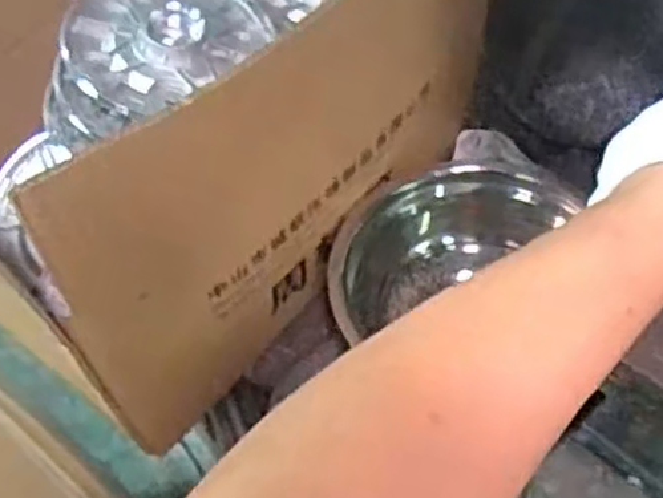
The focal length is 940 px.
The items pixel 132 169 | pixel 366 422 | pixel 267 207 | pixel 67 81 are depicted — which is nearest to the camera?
pixel 366 422

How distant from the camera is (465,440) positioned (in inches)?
12.28

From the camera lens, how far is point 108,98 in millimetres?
590

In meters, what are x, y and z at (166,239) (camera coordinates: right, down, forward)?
(-0.104, -0.006, 0.594)

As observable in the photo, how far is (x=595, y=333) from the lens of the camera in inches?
13.40

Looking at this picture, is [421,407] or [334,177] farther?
[334,177]

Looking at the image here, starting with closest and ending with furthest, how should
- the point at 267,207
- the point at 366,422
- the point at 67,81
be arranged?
the point at 366,422, the point at 67,81, the point at 267,207

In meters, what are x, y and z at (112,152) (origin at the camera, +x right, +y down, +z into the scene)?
(-0.120, -0.053, 0.513)

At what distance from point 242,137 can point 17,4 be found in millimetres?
303

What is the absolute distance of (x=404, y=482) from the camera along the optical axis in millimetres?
305

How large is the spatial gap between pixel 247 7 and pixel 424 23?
0.14m

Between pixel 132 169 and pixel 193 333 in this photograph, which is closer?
pixel 132 169

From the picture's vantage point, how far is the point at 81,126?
0.59 meters

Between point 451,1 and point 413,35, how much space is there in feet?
0.15

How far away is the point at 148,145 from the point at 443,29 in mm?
303

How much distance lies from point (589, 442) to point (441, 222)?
211 millimetres

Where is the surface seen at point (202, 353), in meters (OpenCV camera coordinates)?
(-0.099, 0.080, 0.723)

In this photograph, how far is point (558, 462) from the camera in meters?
0.64

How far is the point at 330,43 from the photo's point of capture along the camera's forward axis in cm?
58.9

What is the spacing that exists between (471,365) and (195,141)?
279 mm

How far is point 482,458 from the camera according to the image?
1.041ft

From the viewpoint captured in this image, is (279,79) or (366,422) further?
(279,79)

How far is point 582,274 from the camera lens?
13.42 inches
